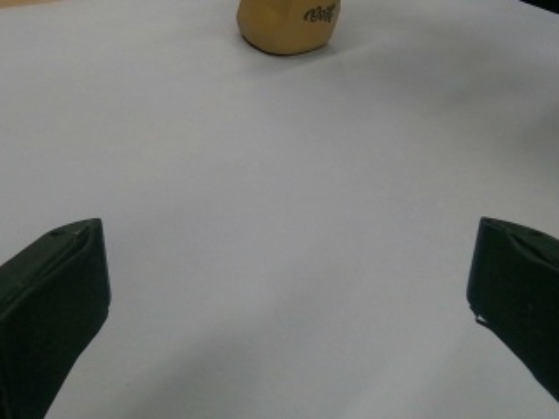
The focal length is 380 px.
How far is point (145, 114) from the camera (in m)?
0.234
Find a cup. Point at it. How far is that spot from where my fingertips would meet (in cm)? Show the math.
Where the fingertips would meet: pixel (280, 234), depth ≈ 11.4 cm
Cup: pixel (289, 25), depth ≈ 28.9 cm
Ahead = object depth − fingertip depth = 28.9 − 11.4 = 17.5 cm
Right of the fingertips ≈ 2.1 cm
Down from the fingertips ≈ -14.8 cm
Distance = √(ahead² + right² + down²) = √(17.5² + 2.1² + (-14.8)²) = 23.0 cm
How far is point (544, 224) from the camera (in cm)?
20.4
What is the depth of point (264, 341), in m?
0.143
